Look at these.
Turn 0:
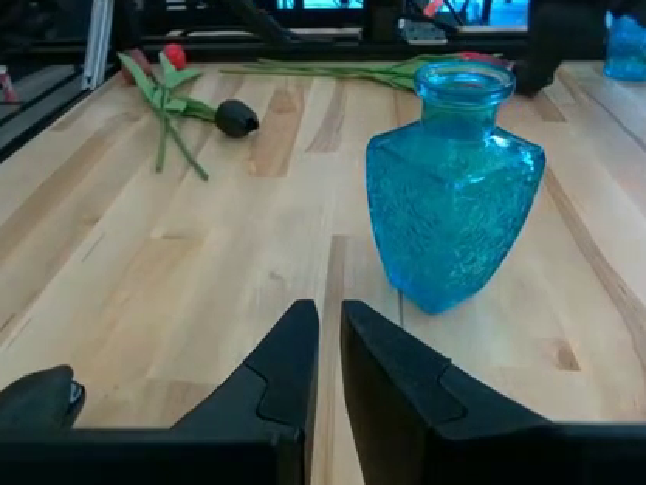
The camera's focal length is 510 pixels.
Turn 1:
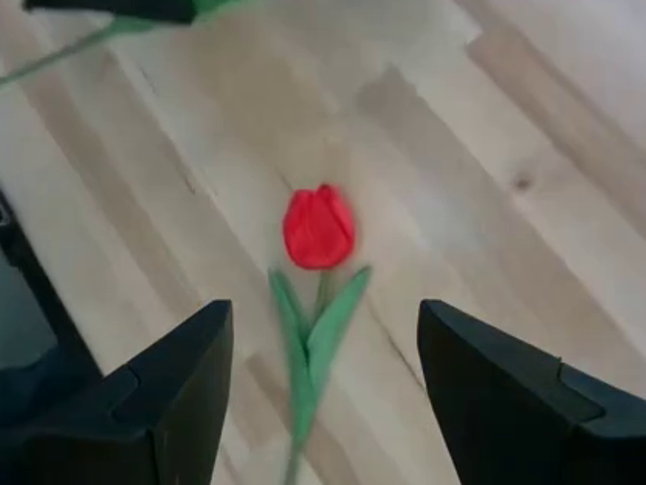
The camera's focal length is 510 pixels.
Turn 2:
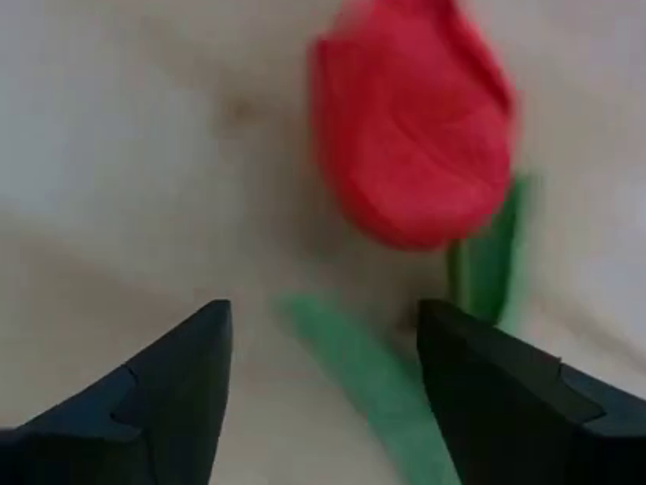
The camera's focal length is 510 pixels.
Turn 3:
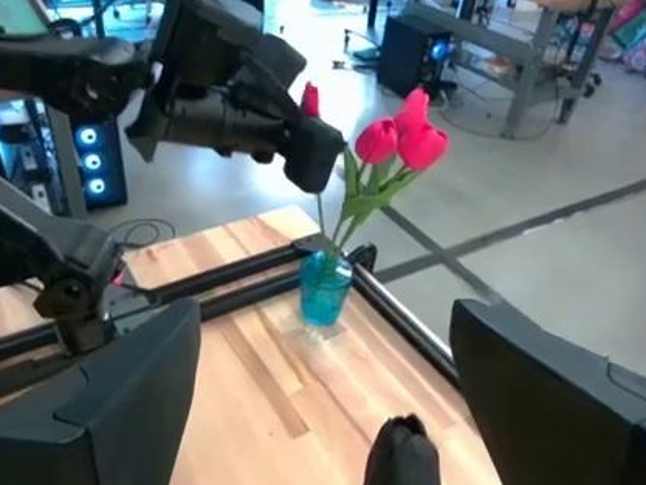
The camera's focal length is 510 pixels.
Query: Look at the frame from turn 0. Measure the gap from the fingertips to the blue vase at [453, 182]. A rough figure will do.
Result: Approx. 5 inches.
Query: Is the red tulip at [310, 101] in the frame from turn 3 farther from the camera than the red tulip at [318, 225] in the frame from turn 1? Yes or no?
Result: Yes.
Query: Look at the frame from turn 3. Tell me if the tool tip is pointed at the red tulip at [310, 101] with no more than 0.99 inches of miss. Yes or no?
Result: Yes.
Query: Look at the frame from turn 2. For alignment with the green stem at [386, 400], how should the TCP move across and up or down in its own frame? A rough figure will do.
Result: Right 1 inch, down 1 inch.
